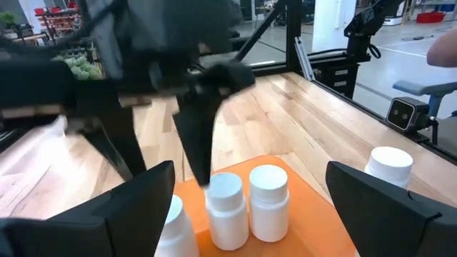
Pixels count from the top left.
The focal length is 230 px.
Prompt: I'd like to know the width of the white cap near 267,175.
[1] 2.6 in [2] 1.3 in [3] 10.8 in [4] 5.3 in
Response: [2]

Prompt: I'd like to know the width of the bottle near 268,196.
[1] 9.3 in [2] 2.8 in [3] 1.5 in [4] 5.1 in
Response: [3]

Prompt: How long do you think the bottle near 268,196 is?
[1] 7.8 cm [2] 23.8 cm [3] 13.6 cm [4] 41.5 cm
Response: [1]

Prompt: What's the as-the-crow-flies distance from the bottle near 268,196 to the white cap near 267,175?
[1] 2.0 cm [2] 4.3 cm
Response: [1]

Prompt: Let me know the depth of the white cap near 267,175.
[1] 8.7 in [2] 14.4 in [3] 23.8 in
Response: [1]

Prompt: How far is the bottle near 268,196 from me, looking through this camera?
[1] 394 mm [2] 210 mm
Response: [2]

